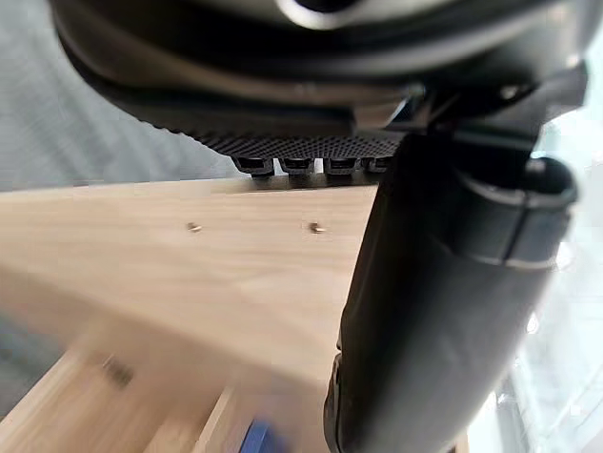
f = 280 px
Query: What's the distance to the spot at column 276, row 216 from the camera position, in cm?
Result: Around 13.4 cm.
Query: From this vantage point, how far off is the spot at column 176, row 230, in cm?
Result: Around 15.0 cm.
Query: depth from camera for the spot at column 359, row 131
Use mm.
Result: Around 57 mm.
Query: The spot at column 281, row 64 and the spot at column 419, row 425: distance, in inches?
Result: Around 2.9 in.
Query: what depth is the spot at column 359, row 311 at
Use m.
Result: Around 0.059 m.
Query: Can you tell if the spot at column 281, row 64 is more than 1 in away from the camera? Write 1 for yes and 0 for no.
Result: 1
